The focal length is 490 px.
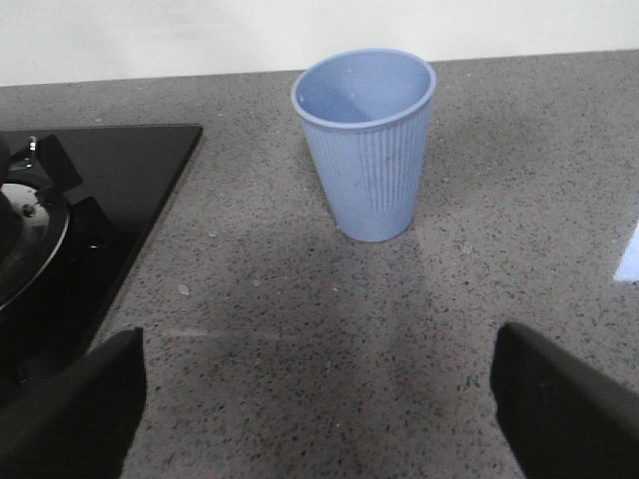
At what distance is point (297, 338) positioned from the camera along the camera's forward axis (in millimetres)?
292

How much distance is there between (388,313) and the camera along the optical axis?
29.4 cm

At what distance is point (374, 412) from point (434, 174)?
0.192 m

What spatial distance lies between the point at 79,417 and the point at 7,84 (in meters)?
0.644

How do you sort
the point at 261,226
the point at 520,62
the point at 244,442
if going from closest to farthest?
the point at 244,442 → the point at 261,226 → the point at 520,62

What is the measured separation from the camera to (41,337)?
31.0 cm

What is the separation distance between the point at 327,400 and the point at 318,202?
0.157 metres

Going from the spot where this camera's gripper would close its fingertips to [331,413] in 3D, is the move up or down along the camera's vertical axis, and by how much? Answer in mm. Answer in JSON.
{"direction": "down", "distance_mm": 65}

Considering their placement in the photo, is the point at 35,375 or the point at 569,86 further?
the point at 569,86

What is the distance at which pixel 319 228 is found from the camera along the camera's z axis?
352 millimetres

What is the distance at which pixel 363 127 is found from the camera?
0.247 metres

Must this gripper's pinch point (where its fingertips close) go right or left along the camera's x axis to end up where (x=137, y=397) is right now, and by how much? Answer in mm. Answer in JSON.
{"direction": "left", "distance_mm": 37}

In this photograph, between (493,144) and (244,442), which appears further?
(493,144)

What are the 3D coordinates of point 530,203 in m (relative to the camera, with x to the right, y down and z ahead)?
(0.143, -0.018, 0.340)

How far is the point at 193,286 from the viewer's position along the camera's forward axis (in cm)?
33.1

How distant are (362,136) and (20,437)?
20.8cm

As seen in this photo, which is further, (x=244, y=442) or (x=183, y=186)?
(x=183, y=186)

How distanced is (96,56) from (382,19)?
1.038 feet

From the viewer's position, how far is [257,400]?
268mm

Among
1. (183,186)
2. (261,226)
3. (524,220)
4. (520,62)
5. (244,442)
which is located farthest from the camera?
(520,62)

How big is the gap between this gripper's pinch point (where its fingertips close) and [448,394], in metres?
0.161

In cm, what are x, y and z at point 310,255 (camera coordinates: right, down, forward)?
(-0.9, 1.8, 33.5)

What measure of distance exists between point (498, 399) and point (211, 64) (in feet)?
1.719

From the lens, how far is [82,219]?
0.387 meters

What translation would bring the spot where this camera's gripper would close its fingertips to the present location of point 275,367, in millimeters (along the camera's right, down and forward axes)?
(-28, 47, 163)

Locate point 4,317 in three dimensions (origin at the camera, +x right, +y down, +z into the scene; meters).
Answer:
(-0.209, 0.058, 0.324)

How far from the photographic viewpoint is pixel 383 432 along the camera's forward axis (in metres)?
0.247
